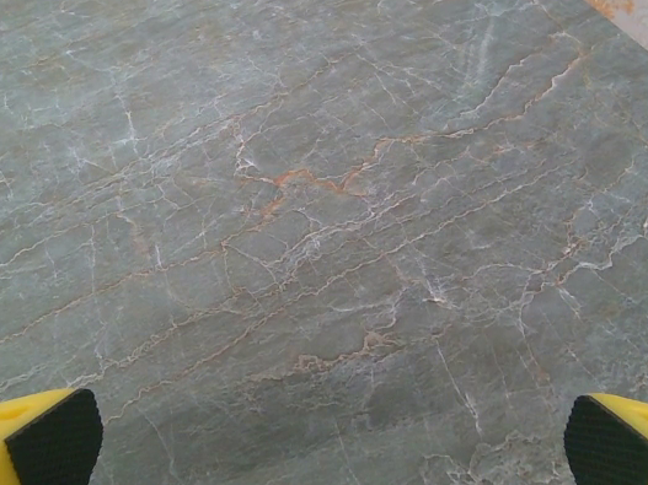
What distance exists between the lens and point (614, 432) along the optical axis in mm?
79

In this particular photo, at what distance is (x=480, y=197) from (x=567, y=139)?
0.057 m

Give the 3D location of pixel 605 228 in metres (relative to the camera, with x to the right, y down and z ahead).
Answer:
(0.110, -0.005, 0.185)

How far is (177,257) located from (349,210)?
0.071m

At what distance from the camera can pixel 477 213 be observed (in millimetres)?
193

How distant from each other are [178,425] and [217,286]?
50 millimetres

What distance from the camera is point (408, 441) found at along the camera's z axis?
0.143 m

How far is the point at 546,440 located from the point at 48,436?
0.129 meters

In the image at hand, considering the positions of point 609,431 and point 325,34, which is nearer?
point 609,431

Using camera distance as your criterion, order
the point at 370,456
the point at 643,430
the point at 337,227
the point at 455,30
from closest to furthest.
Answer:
the point at 643,430 → the point at 370,456 → the point at 337,227 → the point at 455,30

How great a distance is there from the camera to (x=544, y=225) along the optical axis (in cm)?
18.8

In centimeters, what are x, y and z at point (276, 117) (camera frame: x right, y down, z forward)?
(-2.4, -6.2, 23.5)

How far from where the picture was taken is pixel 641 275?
172 millimetres

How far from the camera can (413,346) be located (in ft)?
0.526

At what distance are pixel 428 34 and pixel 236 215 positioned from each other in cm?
16.3

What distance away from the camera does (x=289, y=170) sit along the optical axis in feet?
0.698

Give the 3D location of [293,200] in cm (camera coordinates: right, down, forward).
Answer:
(-1.3, -1.8, 20.2)

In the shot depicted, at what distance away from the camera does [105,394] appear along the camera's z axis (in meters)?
0.156

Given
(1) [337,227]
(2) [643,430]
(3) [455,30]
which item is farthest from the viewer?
(3) [455,30]

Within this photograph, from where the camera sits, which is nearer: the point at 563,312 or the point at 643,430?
the point at 643,430

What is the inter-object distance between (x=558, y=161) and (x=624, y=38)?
116 millimetres

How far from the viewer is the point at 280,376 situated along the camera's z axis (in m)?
0.157

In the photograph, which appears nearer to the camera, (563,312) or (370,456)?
(370,456)
